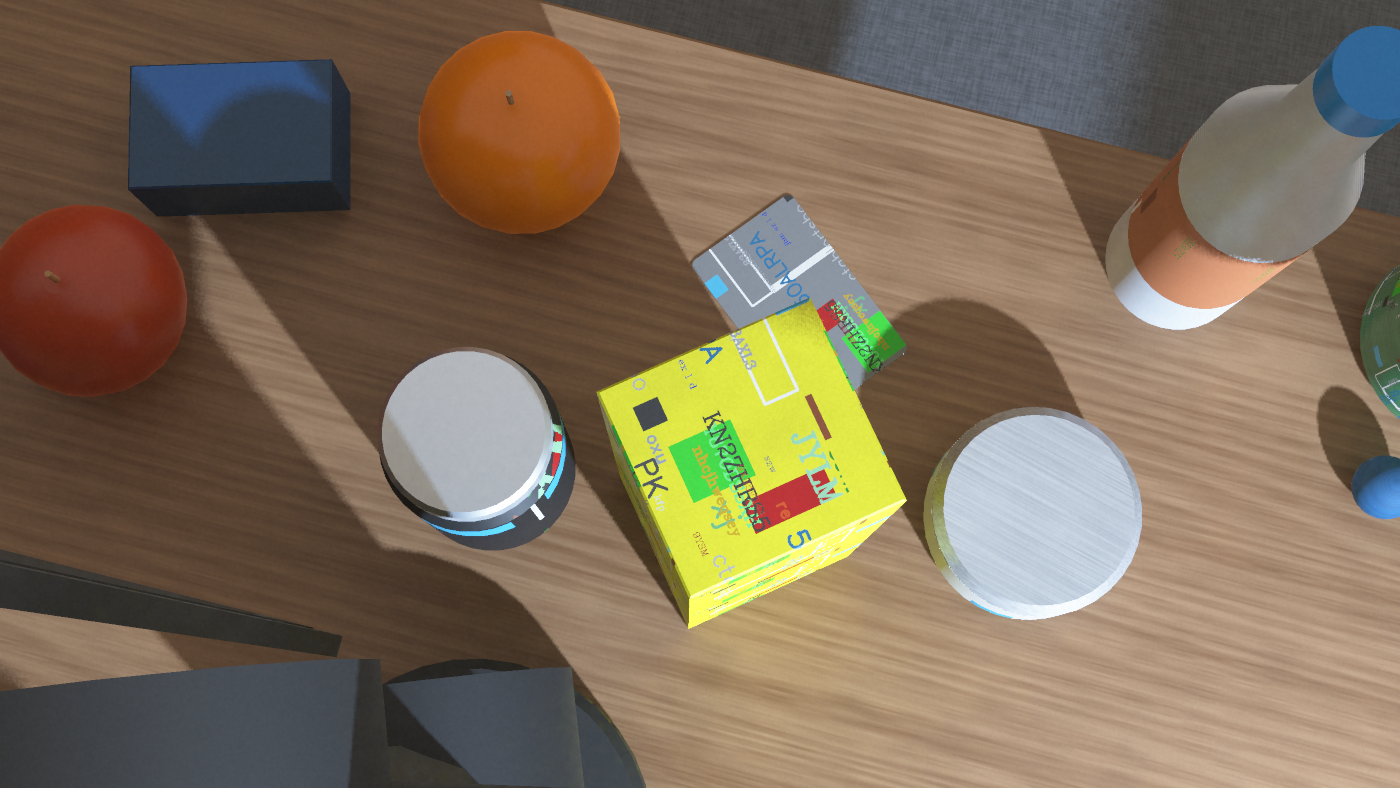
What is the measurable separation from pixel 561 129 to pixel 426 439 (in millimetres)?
141

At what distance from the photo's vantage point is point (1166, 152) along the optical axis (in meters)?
1.402

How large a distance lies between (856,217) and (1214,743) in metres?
0.266

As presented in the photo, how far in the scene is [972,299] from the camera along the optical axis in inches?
29.96

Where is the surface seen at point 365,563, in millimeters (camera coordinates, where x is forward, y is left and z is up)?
(739, 140, -71)

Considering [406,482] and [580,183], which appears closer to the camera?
[406,482]

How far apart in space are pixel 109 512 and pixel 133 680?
45.0 centimetres

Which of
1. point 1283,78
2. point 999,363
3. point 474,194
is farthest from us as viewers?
point 1283,78

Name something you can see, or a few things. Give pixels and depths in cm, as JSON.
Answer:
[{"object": "box", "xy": [749, 461], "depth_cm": 54.2}, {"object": "ball", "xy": [1378, 487], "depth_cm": 72.3}]

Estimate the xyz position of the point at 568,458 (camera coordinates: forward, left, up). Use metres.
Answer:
(0.696, 0.052, -0.025)

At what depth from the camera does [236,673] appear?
1.067 feet

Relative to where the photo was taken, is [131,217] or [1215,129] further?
[131,217]

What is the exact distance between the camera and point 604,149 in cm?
71.4

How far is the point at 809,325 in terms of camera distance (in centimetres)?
55.0

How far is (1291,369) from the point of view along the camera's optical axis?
2.482 feet

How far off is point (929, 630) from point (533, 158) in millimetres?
253

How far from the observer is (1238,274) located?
26.13 inches

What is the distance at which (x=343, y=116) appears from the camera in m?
0.756
